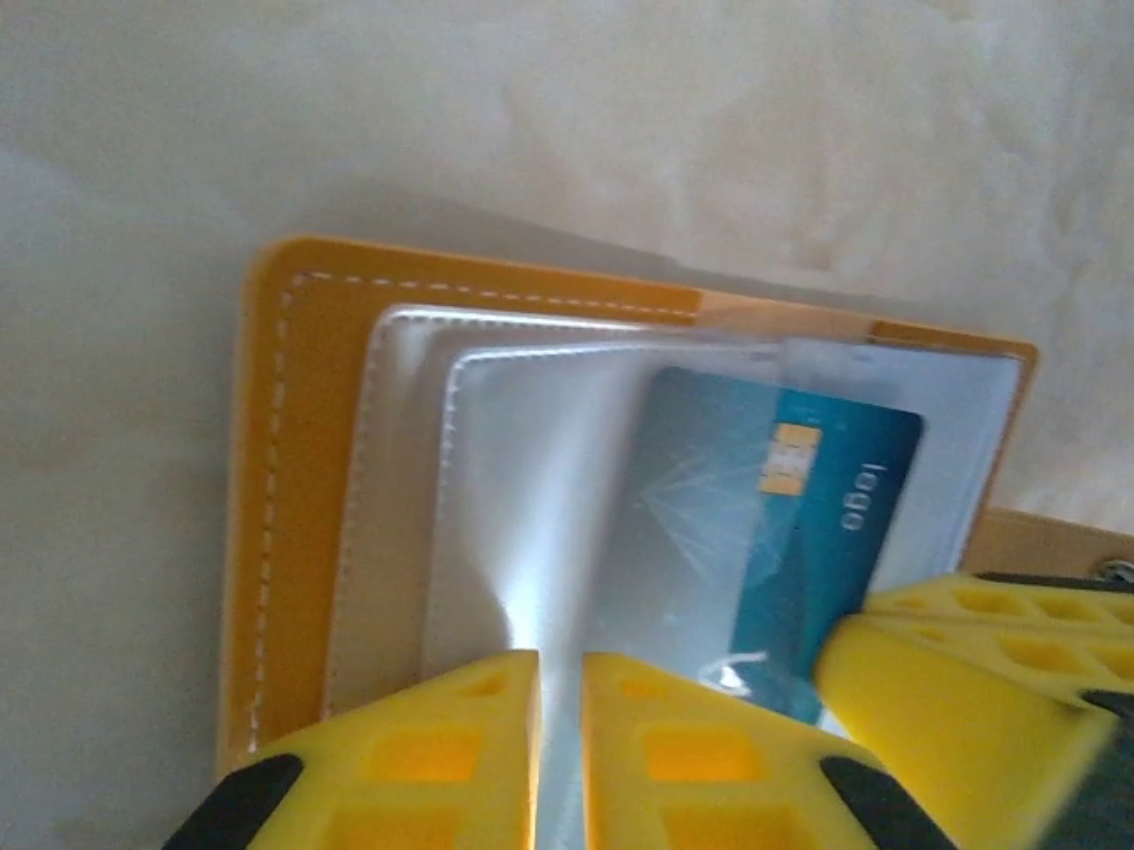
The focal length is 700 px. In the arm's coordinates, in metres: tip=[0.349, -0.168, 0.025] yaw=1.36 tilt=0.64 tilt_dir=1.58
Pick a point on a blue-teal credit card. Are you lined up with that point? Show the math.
Blue-teal credit card: pixel (762, 491)
Spot straight below the gripper: (545, 670)
Error right in the picture ≈ 0.036 m
Error up in the picture ≈ 0.020 m
Picture right, in the arm's axes = (cos(yaw), sin(yaw)) = (cos(1.36), sin(1.36)) = (0.209, 0.978)
Picture up, in the arm's axes = (-sin(yaw), cos(yaw)) = (-0.978, 0.209)
Move = error right × picture right + error up × picture up = 0.036 × (0.209, 0.978) + 0.020 × (-0.978, 0.209) = (-0.012, 0.039) m
New position = tip + move = (0.349, -0.168) + (-0.012, 0.039) = (0.337, -0.129) m
Distance to move = √((-0.012)² + 0.039²) = 0.041 m
Lined up (within 0.02 m)? 0.041 ≥ 0.02, so no
